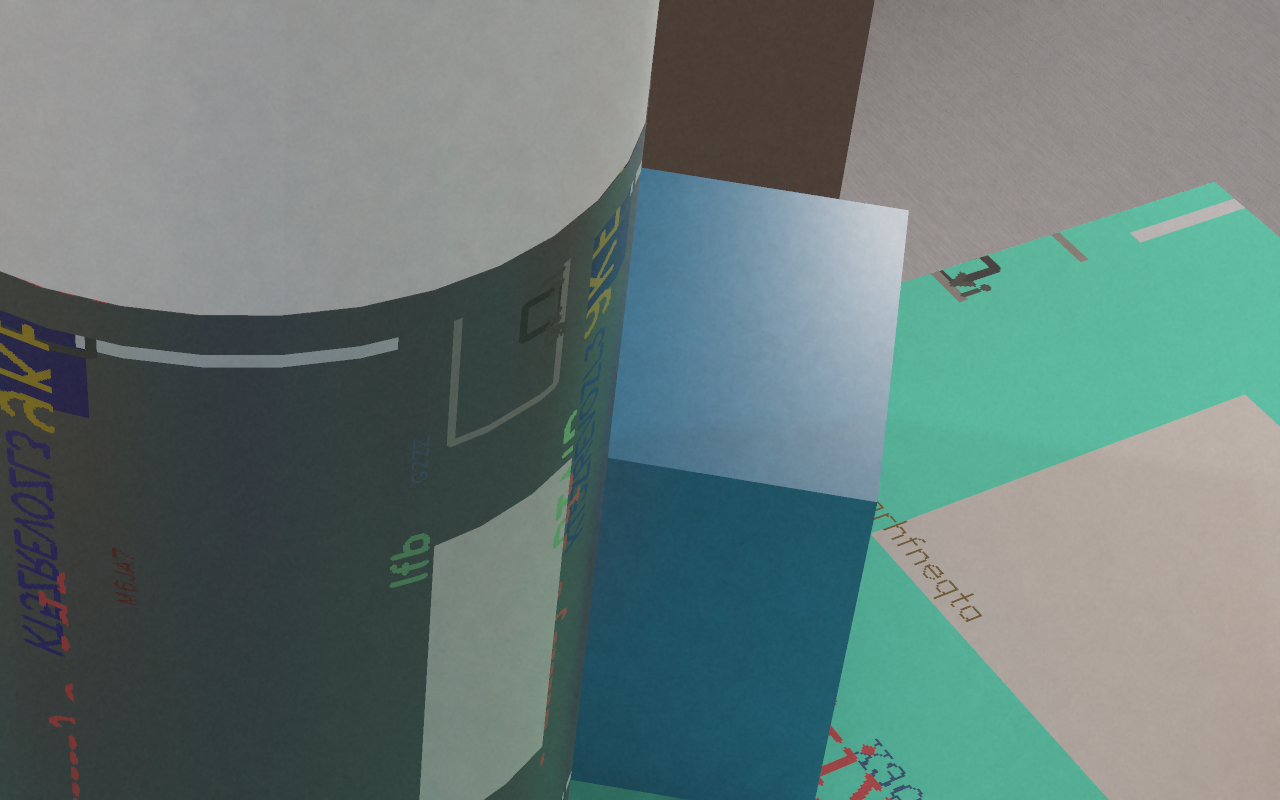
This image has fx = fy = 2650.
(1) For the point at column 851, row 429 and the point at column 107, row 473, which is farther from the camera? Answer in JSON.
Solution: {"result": "point at column 851, row 429"}
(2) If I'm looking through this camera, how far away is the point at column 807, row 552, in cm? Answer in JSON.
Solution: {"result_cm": 34.5}
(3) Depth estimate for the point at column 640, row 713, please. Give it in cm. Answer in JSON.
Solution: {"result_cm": 36.9}
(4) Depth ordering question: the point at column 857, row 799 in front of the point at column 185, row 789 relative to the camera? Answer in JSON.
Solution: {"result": false}
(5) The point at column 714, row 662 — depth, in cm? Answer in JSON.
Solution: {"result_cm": 36.0}
